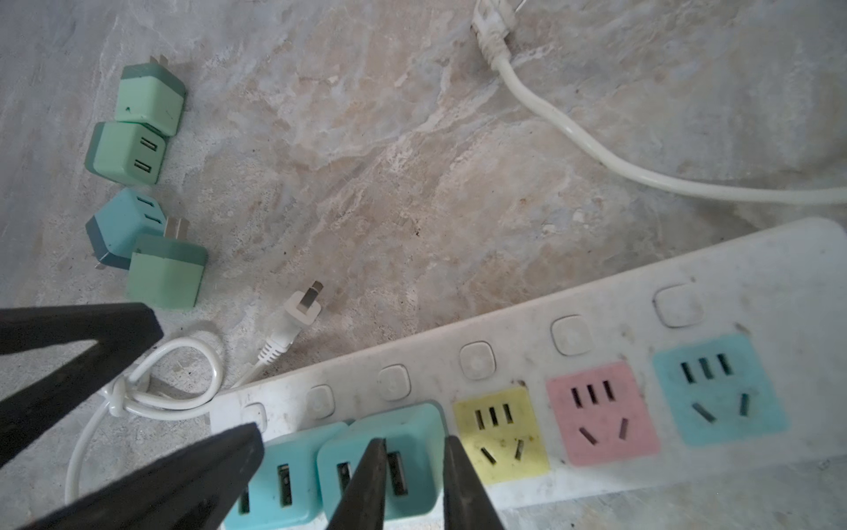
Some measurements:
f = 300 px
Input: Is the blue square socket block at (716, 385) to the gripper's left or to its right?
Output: Right.
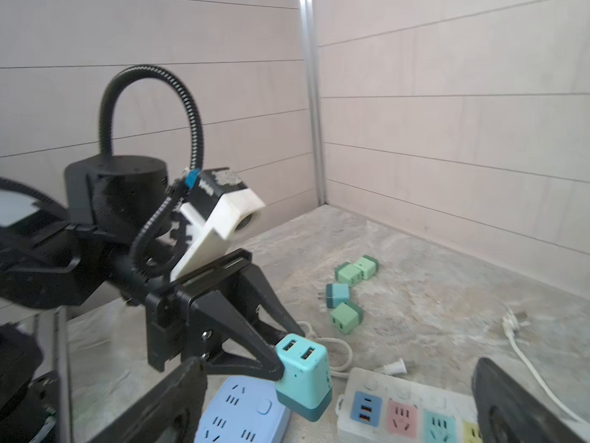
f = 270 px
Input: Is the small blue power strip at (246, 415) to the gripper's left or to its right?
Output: Left.
